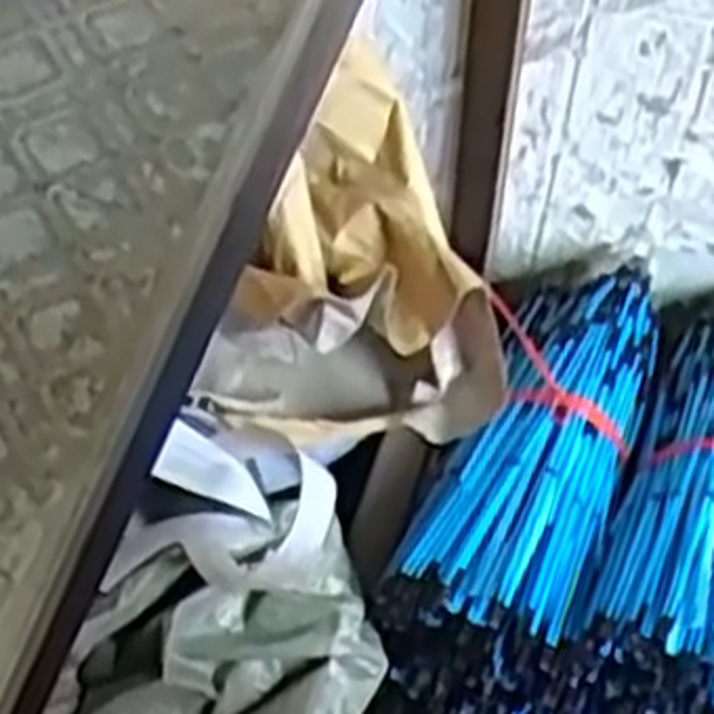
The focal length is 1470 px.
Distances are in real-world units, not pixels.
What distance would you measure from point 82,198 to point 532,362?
2.190 ft

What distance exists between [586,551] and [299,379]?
21.8cm

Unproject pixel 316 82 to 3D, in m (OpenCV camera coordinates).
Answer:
(-0.012, -0.077, 0.417)

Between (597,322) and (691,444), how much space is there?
108 millimetres

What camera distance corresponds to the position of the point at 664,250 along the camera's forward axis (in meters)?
1.072

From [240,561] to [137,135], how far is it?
59.1cm

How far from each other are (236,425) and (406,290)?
13.5cm

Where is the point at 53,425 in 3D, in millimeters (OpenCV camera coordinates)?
(-64, 14, 306)

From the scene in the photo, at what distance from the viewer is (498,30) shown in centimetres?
94.6

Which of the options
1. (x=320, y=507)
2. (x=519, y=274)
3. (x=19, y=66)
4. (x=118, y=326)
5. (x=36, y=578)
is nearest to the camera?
(x=36, y=578)

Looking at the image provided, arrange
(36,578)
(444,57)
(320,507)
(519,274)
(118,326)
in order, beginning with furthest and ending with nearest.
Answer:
(519,274)
(444,57)
(320,507)
(118,326)
(36,578)

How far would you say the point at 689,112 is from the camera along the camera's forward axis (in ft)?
3.148

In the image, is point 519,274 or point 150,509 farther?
point 519,274

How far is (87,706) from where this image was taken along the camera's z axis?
0.906 m

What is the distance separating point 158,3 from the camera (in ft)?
1.238

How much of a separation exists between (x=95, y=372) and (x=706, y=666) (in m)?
0.653

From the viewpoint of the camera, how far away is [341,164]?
3.097 feet

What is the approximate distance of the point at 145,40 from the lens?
369 mm

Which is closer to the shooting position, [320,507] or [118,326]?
[118,326]

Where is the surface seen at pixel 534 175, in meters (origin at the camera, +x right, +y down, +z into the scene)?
(0.124, -0.127, 1.052)

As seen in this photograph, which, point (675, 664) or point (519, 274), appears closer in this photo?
point (675, 664)

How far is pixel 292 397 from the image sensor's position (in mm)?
990

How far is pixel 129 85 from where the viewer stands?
359 millimetres
